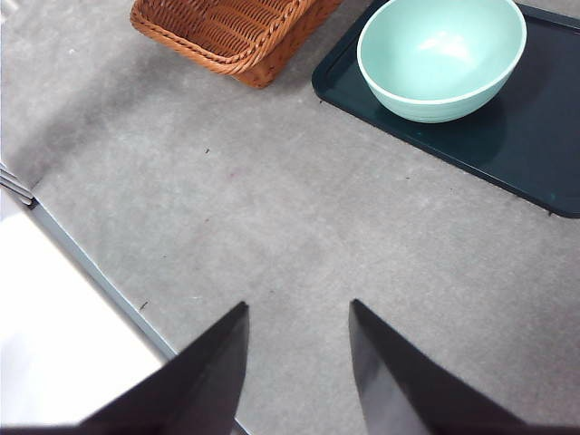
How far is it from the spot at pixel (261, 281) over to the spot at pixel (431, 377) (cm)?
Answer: 26.0 centimetres
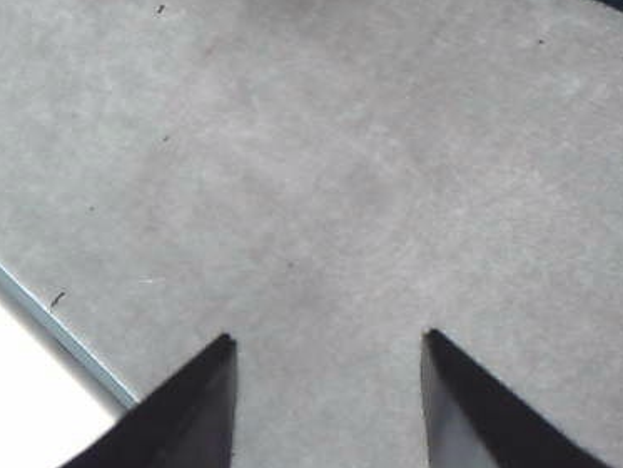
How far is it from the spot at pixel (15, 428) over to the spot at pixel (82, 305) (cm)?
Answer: 6.0 centimetres
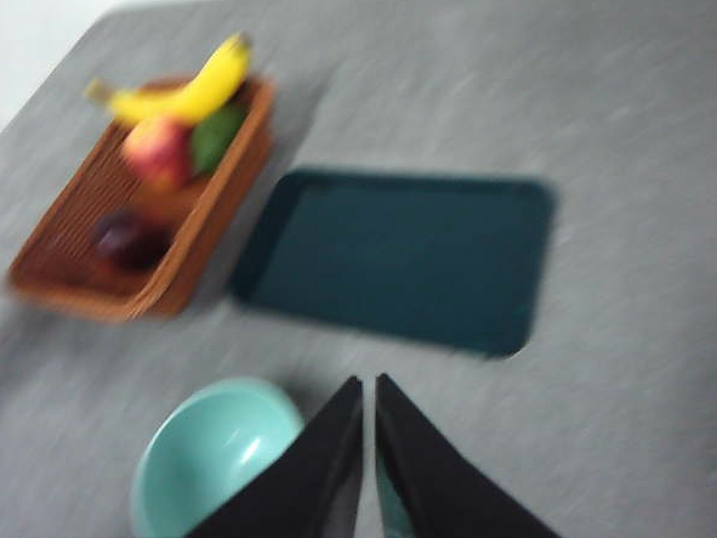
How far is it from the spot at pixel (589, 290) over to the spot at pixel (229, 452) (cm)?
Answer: 28.3 centimetres
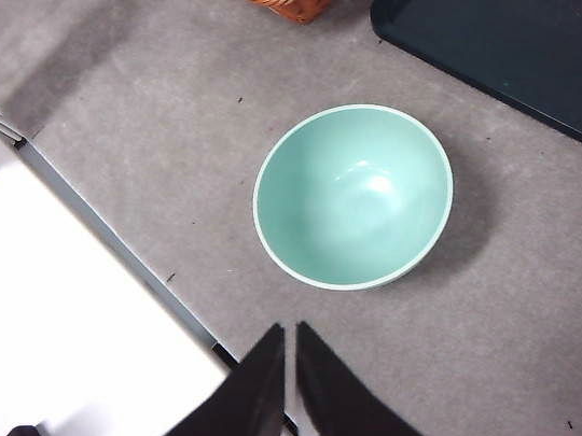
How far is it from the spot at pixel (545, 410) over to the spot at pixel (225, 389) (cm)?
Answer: 24.8 centimetres
